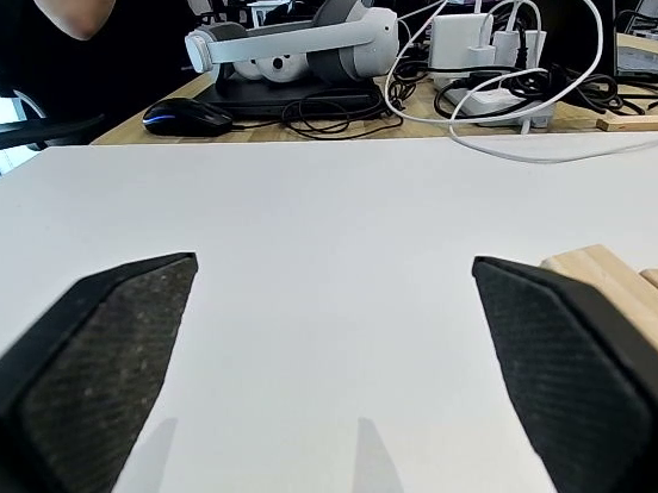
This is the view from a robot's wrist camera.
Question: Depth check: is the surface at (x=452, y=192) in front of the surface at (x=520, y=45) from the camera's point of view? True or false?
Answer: True

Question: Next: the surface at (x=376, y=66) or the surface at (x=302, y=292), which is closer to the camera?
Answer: The surface at (x=302, y=292)

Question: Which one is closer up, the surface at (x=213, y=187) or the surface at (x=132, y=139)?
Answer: The surface at (x=213, y=187)

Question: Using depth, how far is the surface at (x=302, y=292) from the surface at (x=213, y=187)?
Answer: 17.4 centimeters

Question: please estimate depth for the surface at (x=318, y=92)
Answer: 51.4 centimeters

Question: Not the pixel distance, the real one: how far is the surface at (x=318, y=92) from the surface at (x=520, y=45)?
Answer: 26.7 centimeters

